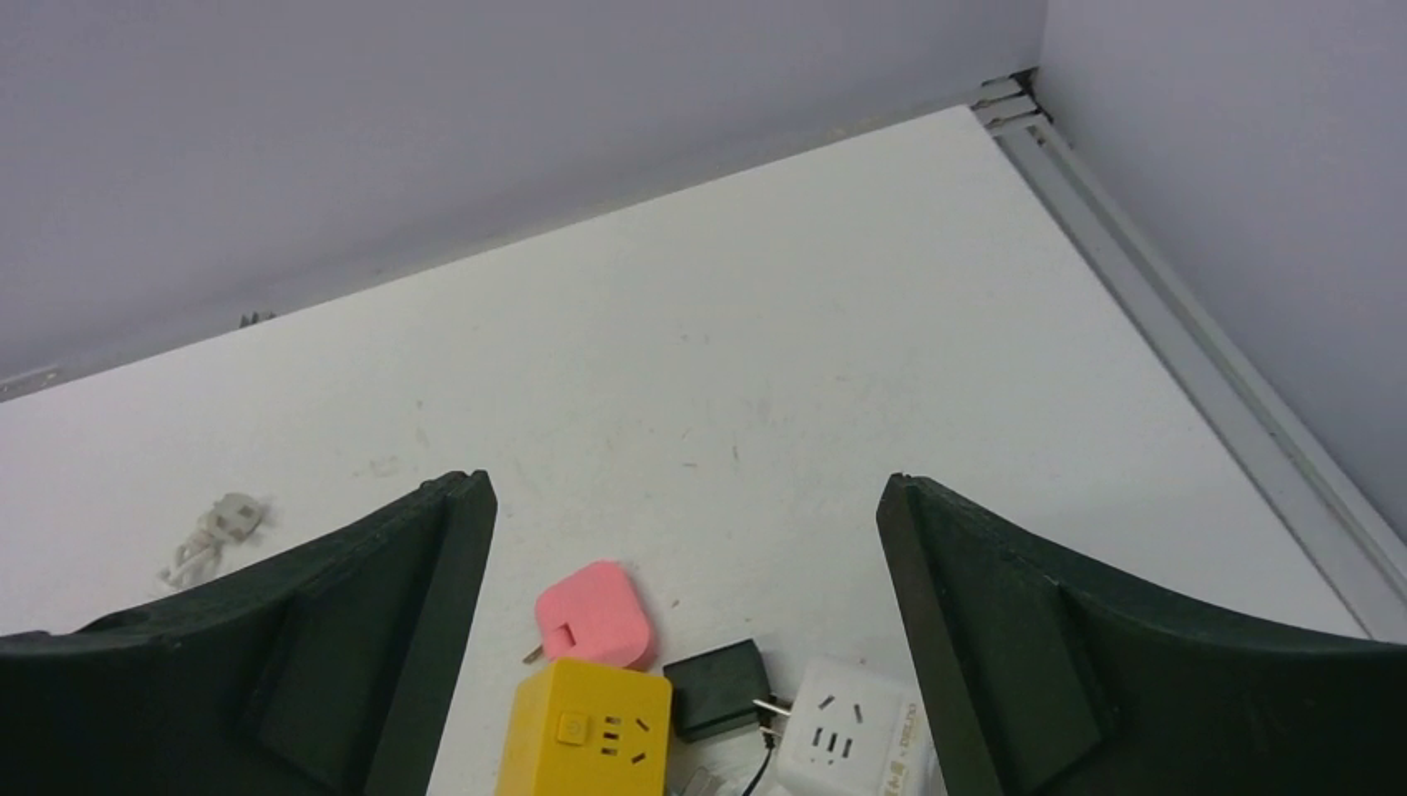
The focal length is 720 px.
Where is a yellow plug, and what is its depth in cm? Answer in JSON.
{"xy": [588, 728], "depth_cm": 30.9}
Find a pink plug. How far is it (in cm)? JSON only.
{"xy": [593, 622], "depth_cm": 39.5}
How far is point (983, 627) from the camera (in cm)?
9.8
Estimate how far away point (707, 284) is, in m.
0.553
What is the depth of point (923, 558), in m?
0.123
